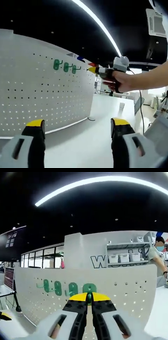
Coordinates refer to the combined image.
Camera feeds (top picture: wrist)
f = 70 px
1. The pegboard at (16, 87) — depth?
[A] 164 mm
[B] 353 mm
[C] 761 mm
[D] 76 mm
A
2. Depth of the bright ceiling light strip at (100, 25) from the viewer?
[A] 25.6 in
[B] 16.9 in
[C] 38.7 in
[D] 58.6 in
D
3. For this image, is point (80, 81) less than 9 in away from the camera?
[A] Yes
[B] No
B
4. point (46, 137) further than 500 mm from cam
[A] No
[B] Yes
A
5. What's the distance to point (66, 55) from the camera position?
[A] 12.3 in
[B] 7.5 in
A
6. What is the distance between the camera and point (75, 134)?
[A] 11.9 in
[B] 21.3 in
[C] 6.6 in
A
